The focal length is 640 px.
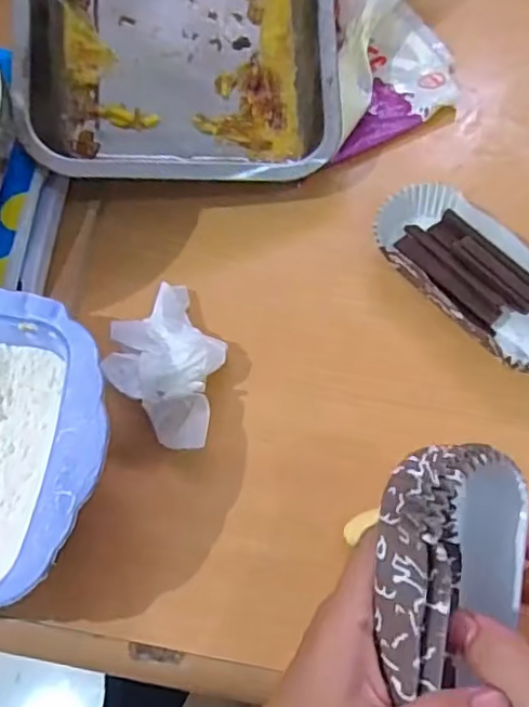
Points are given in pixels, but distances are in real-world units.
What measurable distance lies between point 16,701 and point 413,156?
1070mm

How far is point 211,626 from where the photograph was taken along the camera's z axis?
1.123ft

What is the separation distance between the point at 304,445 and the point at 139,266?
0.541 ft

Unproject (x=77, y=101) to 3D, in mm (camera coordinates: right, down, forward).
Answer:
(-123, -168, 454)

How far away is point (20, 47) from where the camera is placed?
0.426 m

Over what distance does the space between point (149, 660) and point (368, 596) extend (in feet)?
0.504

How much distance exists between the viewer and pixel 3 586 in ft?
0.994

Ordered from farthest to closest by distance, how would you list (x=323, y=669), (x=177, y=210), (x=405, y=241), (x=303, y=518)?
(x=177, y=210)
(x=405, y=241)
(x=303, y=518)
(x=323, y=669)

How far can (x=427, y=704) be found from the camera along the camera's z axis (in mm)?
219

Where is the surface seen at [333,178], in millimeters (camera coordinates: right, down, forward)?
(50, -122, 452)

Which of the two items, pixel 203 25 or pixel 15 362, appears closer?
pixel 15 362

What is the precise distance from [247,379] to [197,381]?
0.038 metres

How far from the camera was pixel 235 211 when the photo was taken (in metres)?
0.453

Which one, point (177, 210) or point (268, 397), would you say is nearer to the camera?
point (268, 397)

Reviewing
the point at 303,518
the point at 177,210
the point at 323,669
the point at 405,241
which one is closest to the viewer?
the point at 323,669

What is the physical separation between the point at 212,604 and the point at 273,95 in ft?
1.119

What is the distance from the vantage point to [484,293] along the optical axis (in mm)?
390

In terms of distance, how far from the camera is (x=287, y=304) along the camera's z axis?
0.423 metres

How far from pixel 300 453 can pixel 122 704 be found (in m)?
0.323

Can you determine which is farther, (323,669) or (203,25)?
(203,25)

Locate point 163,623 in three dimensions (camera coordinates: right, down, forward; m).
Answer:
(-0.053, 0.145, 0.344)

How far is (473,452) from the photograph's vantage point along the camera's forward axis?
0.233m

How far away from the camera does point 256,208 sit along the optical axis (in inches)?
17.81
